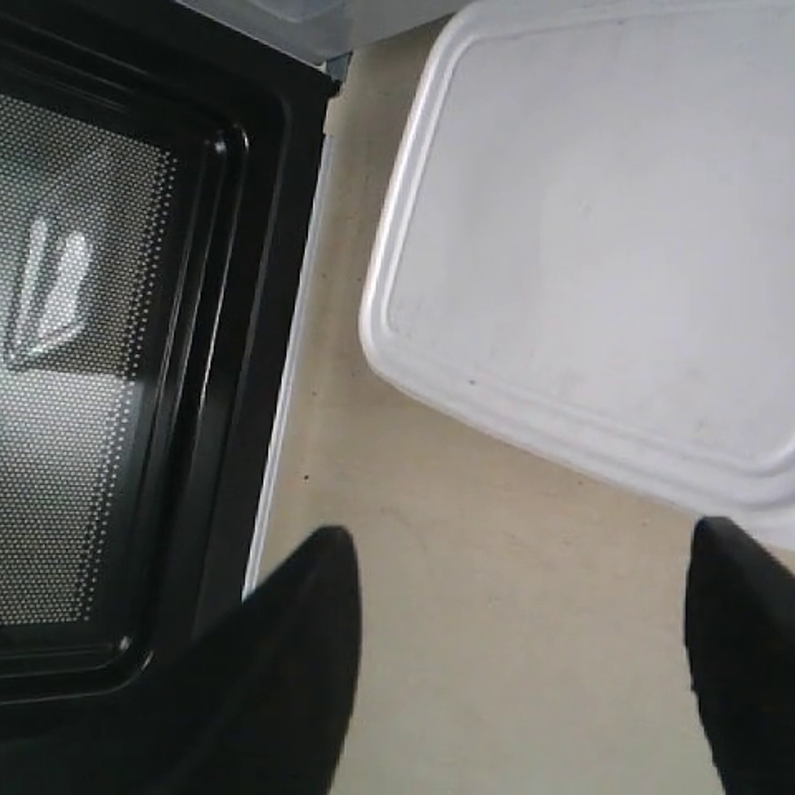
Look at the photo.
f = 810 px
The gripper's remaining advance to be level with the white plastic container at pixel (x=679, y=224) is 4.3 in.
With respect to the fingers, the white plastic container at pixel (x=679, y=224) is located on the right.
